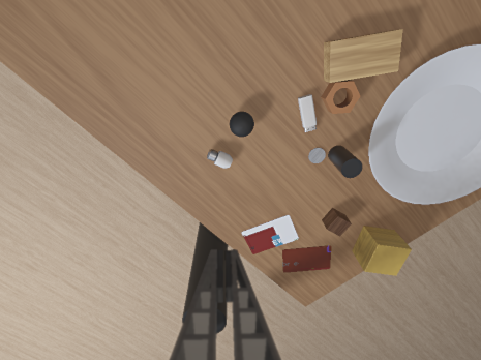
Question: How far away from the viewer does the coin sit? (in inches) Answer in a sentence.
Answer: The coin sits 16.4 inches from the camera.

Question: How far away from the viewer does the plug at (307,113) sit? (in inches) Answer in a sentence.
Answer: The plug at (307,113) sits 15.0 inches from the camera.

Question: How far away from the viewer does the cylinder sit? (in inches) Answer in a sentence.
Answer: The cylinder sits 14.4 inches from the camera.

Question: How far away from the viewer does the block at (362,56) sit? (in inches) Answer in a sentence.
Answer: The block at (362,56) sits 13.2 inches from the camera.

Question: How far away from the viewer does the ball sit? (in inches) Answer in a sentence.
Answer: The ball sits 14.4 inches from the camera.

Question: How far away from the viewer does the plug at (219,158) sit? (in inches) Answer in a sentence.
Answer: The plug at (219,158) sits 15.8 inches from the camera.

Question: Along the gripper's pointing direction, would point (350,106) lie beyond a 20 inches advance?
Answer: Nope.

